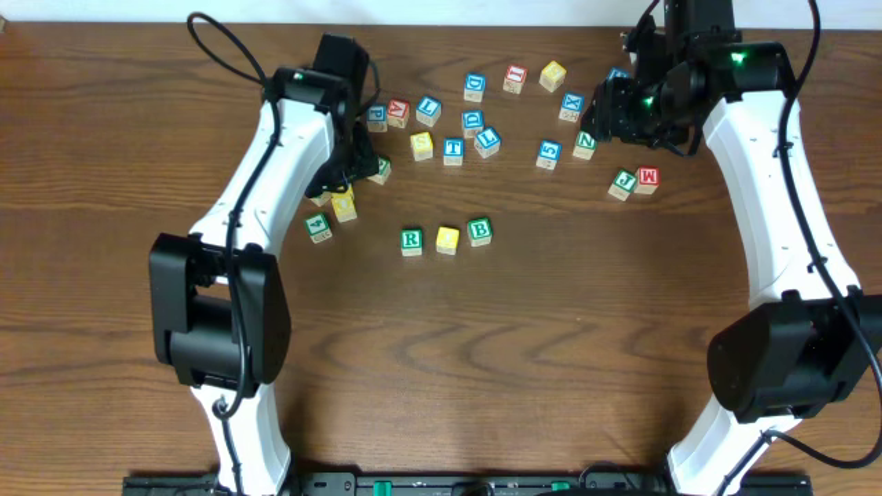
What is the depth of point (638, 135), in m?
0.70
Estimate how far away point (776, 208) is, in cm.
47.6
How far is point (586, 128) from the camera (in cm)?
77.3
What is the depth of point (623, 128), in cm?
69.5
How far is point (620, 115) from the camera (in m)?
0.69
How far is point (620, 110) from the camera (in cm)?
69.4
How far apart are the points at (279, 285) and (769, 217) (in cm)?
38.2
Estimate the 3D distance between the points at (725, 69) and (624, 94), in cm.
17.8
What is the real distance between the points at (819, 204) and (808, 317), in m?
0.10
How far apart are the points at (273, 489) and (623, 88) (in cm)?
57.0
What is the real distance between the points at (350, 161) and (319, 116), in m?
0.18
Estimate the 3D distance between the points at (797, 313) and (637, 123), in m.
0.31
